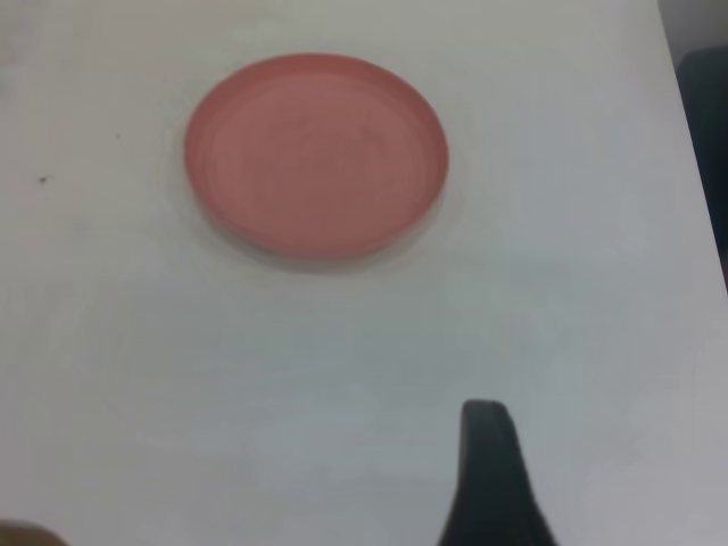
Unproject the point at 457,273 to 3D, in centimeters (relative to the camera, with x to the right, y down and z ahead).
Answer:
(7.4, -0.4, 51.2)

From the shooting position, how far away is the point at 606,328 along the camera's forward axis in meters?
0.49

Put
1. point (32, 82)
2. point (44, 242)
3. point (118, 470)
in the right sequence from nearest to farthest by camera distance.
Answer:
point (118, 470)
point (44, 242)
point (32, 82)

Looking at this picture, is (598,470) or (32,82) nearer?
(598,470)

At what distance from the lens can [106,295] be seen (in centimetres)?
48.4

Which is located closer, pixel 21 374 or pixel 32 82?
pixel 21 374

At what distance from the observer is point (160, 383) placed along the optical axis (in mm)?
452

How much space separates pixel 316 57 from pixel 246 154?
0.12m

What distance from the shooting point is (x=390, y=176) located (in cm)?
54.5

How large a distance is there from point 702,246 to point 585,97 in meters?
0.17

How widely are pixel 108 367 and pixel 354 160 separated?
24.1cm

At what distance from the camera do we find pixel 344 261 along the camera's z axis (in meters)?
0.51

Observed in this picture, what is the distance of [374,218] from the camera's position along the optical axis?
52.2 centimetres

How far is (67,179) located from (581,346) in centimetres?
40.2

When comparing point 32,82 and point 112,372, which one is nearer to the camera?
point 112,372

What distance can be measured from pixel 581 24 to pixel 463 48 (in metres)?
0.13

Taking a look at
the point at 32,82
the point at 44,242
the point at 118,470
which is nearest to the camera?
the point at 118,470

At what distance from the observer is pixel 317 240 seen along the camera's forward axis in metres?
0.51

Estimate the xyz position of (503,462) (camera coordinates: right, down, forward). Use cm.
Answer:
(2.1, 2.7, 10.2)

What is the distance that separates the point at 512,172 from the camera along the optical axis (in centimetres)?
56.7

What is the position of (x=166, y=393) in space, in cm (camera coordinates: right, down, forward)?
(-12.3, 7.4, 44.9)

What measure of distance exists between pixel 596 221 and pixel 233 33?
14.19 inches

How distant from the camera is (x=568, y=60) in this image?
2.112ft
